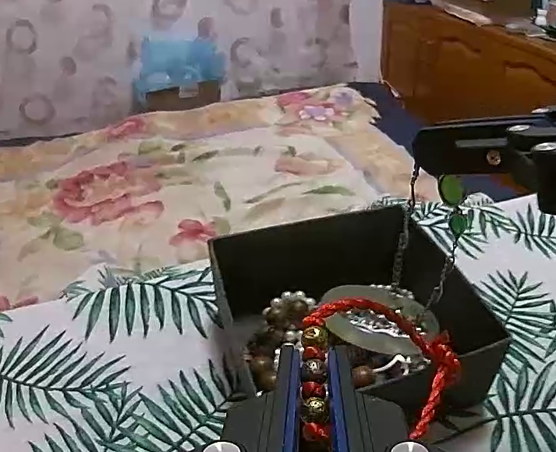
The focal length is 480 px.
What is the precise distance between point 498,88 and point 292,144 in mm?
858

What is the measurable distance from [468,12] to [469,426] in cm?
175.6

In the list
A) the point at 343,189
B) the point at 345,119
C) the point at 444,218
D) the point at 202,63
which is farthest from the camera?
the point at 202,63

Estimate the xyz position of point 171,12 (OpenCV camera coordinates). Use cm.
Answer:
(-45.5, -89.3, 184.0)

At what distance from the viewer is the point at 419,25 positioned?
1.890 meters

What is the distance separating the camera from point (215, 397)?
10.03 inches

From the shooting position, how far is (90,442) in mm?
229

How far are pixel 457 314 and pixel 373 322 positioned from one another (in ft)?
0.170

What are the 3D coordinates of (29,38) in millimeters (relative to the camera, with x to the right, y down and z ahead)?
(-1019, -759, 1657)

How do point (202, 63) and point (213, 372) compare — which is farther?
point (202, 63)

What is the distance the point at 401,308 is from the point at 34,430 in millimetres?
230

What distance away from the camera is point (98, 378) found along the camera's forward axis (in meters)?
0.266

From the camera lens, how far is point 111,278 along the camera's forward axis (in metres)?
0.700

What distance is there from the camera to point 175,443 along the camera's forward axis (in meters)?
0.231

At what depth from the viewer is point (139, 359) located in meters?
0.278

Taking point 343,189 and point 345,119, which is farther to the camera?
point 345,119

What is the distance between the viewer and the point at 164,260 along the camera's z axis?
2.679 ft

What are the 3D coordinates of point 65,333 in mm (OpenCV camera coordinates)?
(-144, 71, 295)

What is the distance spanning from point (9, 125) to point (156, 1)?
0.809 metres

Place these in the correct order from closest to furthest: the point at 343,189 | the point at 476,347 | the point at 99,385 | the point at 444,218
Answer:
the point at 476,347
the point at 99,385
the point at 444,218
the point at 343,189

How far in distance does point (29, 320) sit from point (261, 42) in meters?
1.903

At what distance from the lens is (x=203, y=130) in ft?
4.187

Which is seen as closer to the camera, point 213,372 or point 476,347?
point 476,347
